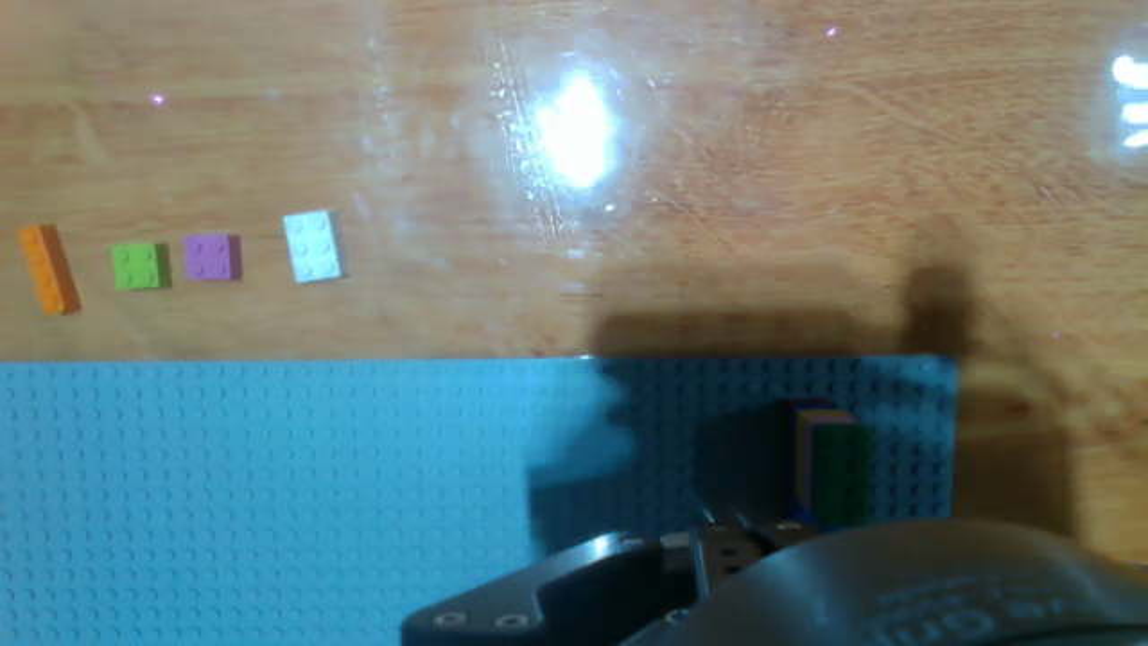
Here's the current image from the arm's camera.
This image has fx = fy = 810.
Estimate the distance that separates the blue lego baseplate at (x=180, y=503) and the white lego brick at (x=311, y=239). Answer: 11.5 centimetres
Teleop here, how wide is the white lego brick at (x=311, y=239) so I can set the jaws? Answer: 1.7 centimetres
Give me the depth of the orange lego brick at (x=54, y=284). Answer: 29.5 centimetres
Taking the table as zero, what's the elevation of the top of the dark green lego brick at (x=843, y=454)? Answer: 5.1 centimetres
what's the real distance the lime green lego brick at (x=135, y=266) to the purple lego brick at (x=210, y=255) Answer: 2.8 centimetres
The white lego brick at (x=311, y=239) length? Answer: 2.4 centimetres
